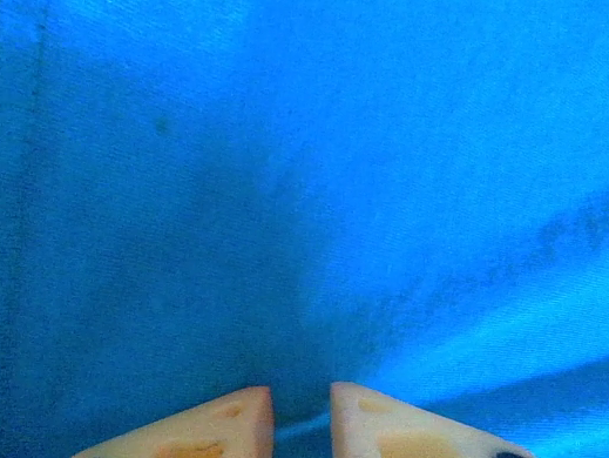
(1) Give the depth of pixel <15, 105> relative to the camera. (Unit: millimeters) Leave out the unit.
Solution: 71
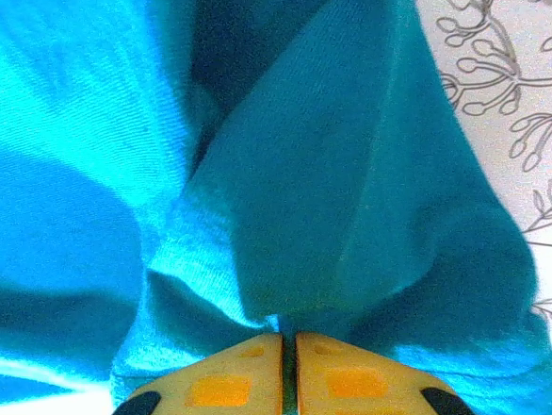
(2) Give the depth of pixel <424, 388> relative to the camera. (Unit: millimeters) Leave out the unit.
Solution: 62
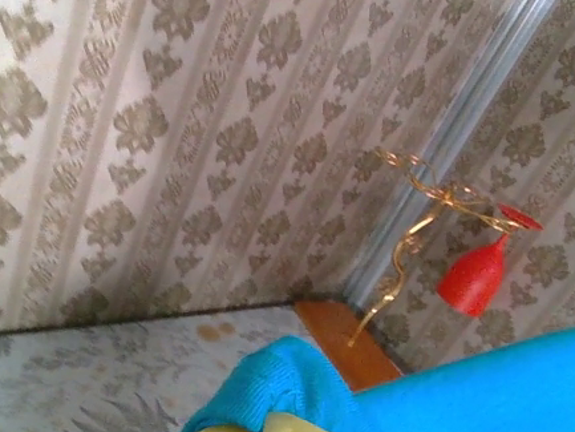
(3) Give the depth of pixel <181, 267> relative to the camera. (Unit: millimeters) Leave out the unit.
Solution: 754
